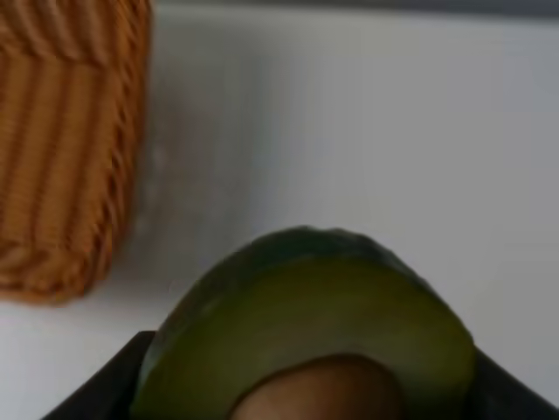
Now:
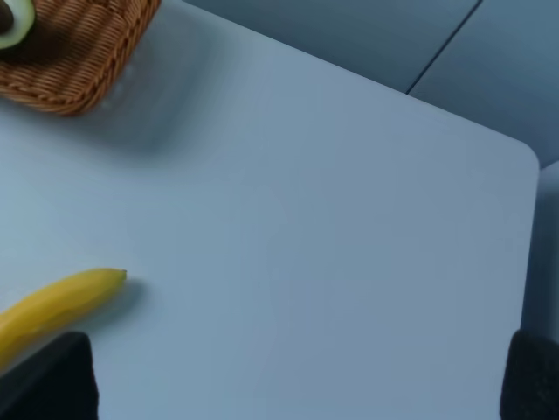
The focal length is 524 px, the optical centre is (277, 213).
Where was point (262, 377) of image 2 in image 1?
out of view
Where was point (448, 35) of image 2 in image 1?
out of view
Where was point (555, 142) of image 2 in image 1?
out of view
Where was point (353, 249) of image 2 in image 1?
out of view
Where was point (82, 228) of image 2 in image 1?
out of view
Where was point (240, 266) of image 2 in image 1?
out of view
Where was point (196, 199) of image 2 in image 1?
hidden
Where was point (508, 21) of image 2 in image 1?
out of view
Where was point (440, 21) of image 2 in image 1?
out of view
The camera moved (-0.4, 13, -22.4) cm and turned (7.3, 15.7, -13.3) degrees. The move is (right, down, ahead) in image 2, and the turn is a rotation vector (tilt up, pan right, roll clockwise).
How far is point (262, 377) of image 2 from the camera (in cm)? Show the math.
Same point in image 1: out of view, so can't triangulate
Estimated depth ≈ 47.8 cm
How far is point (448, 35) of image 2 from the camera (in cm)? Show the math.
Same point in image 1: out of view, so can't triangulate
Estimated depth ≈ 63.0 cm
